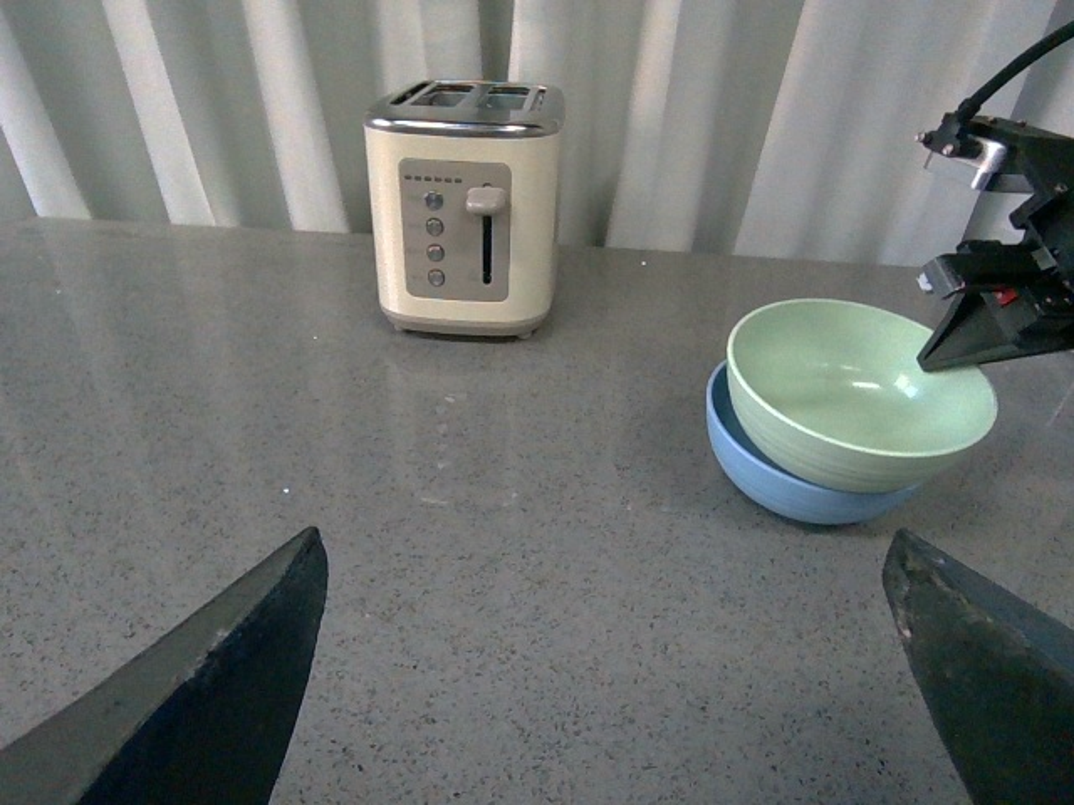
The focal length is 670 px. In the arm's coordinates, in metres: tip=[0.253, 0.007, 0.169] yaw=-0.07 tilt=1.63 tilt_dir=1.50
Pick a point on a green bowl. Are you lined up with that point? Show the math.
Green bowl: pixel (833, 398)
Spot straight below the gripper: below the picture
Offset right in the picture ≈ 0.188 m
Offset up in the picture ≈ 0.312 m
Picture right, in the arm's axes = (cos(yaw), sin(yaw)) = (cos(-0.07), sin(-0.07)) = (0.998, -0.070)
Picture up, in the arm's axes = (-sin(yaw), cos(yaw)) = (0.070, 0.998)
Move = offset right × picture right + offset up × picture up = 0.188 × (0.998, -0.070) + 0.312 × (0.070, 0.998) = (0.209, 0.298) m
Goal = tip + move = (0.253, 0.007) + (0.209, 0.298) = (0.462, 0.305) m
Length of the move = √(0.209² + 0.298²) = 0.364 m
Lined up (within 0.02 m)? 0.364 ≥ 0.02, so no
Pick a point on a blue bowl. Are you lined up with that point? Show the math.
Blue bowl: pixel (789, 495)
Spot straight below the gripper: below the picture
Offset right in the picture ≈ 0.134 m
Offset up in the picture ≈ 0.228 m
Picture right, in the arm's axes = (cos(yaw), sin(yaw)) = (cos(-0.07), sin(-0.07)) = (0.998, -0.070)
Picture up, in the arm's axes = (-sin(yaw), cos(yaw)) = (0.070, 0.998)
Move = offset right × picture right + offset up × picture up = 0.134 × (0.998, -0.070) + 0.228 × (0.070, 0.998) = (0.150, 0.218) m
Goal = tip + move = (0.253, 0.007) + (0.150, 0.218) = (0.403, 0.225) m
Length of the move = √(0.150² + 0.218²) = 0.265 m
Lined up (within 0.02 m)? 0.265 ≥ 0.02, so no
